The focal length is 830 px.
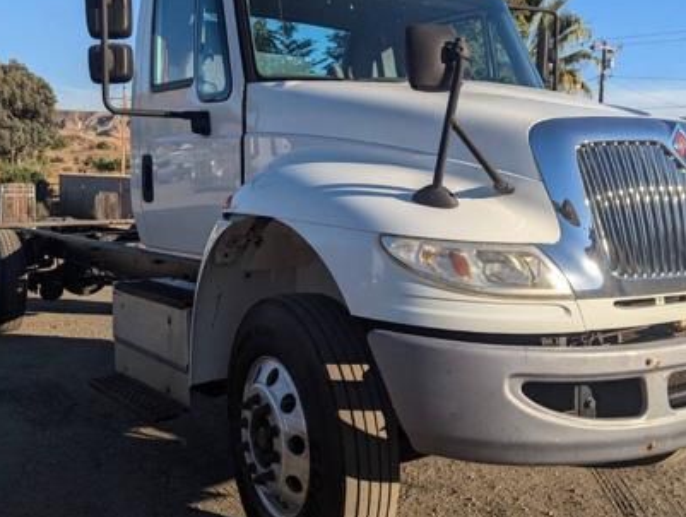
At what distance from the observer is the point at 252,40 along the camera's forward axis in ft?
13.6

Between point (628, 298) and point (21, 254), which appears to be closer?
point (628, 298)

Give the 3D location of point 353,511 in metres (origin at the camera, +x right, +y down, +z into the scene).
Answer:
(0.03, 0.86, 2.88)

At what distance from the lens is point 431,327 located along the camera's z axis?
265cm

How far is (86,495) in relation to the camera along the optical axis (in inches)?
161

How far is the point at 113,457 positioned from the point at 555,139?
304 centimetres

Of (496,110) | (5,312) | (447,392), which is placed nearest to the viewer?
(447,392)

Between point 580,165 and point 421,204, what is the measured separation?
0.61 m

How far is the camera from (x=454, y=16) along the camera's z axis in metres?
4.72

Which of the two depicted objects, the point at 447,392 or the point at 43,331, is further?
the point at 43,331

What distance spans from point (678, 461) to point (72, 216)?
2186 cm

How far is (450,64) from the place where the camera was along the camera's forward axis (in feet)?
9.22

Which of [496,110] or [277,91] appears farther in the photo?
[277,91]

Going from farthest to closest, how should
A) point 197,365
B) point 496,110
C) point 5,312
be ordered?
point 5,312, point 197,365, point 496,110

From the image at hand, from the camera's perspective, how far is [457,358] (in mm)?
2613

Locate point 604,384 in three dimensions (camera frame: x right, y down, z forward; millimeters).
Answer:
(860, 412, 2749)

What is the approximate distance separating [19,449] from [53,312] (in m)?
4.83

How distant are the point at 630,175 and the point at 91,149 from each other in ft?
197

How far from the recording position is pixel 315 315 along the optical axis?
9.95 feet

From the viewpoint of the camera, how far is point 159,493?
13.6 ft

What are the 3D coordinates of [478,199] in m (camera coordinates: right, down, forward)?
(0.48, -0.21, 2.93)

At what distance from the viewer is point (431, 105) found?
3.37m

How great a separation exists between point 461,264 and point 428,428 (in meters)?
0.54
